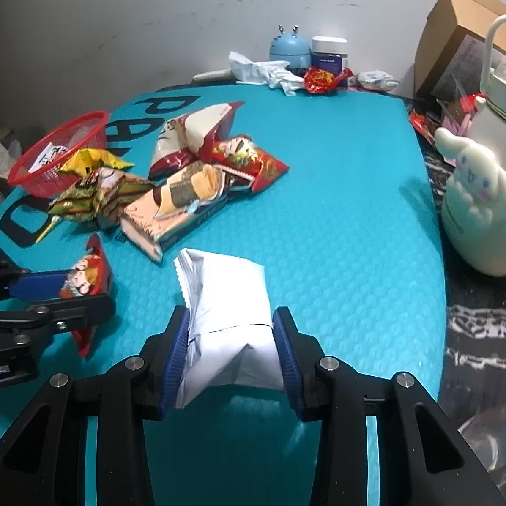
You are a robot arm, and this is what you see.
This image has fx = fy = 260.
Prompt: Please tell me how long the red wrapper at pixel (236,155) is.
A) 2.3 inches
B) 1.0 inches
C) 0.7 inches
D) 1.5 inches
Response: A) 2.3 inches

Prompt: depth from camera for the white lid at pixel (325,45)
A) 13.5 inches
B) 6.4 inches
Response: A) 13.5 inches

